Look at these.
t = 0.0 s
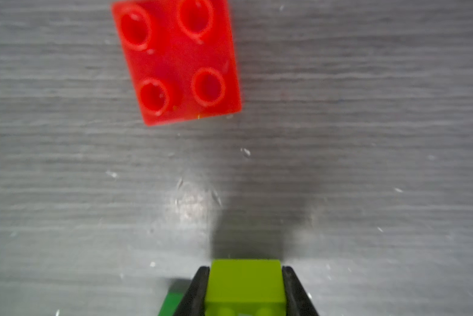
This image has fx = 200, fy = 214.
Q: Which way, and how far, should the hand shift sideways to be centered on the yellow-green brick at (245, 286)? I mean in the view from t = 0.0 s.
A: left by 0.3 centimetres
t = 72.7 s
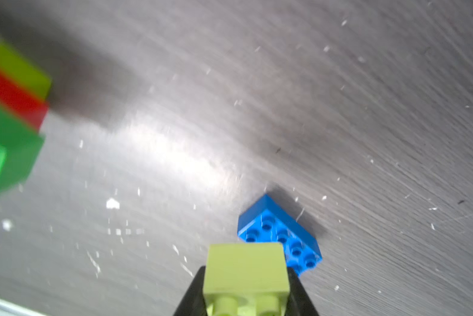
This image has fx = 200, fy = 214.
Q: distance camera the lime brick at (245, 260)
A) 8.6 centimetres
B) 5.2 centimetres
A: A
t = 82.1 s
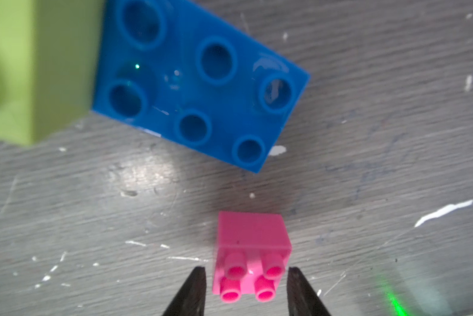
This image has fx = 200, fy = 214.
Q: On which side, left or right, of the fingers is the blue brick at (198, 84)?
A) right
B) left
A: B
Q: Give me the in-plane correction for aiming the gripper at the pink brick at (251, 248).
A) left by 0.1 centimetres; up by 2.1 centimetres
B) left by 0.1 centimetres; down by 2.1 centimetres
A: A
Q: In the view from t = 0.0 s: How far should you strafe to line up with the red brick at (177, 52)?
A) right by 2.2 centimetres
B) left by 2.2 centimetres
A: B
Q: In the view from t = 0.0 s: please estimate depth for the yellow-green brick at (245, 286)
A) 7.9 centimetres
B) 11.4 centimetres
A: A
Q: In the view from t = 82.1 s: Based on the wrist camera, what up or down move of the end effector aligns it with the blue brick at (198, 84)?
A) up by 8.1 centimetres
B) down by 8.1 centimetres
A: A
